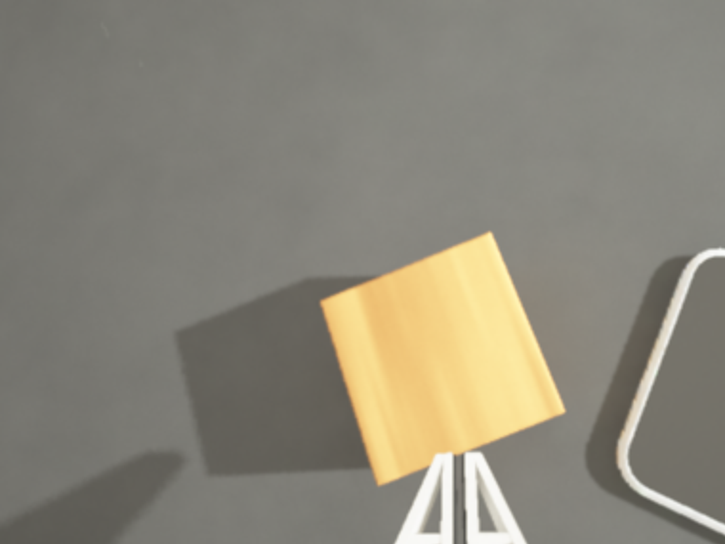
Operator: Give the range difference of the spot at pixel (260,157) relative to the block @ (437,359). In metres, please. No need to be exact.
Robot: 0.08 meters.
Operator: With the spot at pixel (680,401) as zero, what's the depth of the spot at pixel (184,415) in metres? No need to be exact.
Robot: 0.05 meters.
Operator: ok so the spot at pixel (687,415) and the spot at pixel (226,180), which one is further away from the camera in this shot
Robot: The spot at pixel (226,180).
Operator: delta depth the spot at pixel (258,457) vs the spot at pixel (687,537) in metres? No need to be exact.
Robot: 0.04 meters.
